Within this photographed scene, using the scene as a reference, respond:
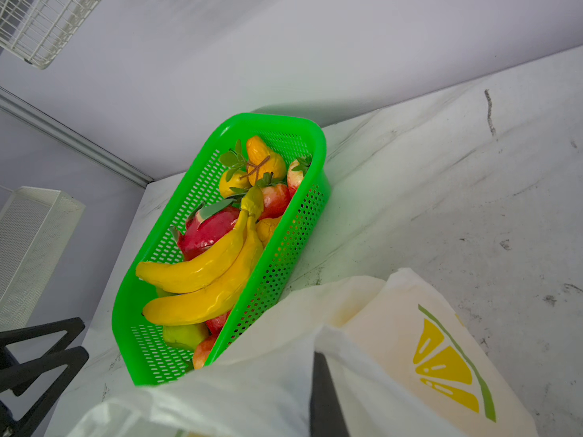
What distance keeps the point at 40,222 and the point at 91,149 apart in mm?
224

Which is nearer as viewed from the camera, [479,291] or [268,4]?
[479,291]

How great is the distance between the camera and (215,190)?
0.498 metres

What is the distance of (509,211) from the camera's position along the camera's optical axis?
0.870 ft

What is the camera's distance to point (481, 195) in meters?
0.286

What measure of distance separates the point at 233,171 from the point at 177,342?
0.816ft

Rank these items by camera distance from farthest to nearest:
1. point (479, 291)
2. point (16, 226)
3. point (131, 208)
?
point (131, 208) → point (16, 226) → point (479, 291)

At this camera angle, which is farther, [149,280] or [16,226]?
[16,226]

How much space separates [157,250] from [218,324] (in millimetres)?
183

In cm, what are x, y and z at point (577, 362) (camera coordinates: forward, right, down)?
(20.1, 22.7, 10.7)

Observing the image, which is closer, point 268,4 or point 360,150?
point 268,4

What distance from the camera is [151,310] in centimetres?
36.1

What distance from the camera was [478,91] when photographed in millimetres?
334

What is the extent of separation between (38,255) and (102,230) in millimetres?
212

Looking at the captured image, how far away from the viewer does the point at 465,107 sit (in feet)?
1.101

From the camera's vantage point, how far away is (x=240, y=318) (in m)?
0.301

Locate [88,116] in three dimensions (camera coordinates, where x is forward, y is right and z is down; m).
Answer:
(0.626, -0.457, -0.216)

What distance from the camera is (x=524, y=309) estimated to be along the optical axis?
0.757 feet

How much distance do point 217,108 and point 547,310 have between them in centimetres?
54.4

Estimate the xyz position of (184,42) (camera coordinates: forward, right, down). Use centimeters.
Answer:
(41.1, -16.2, -25.2)

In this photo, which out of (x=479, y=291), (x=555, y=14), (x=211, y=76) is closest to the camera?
(x=479, y=291)

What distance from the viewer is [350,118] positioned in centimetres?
46.8

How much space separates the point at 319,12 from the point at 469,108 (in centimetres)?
22.5
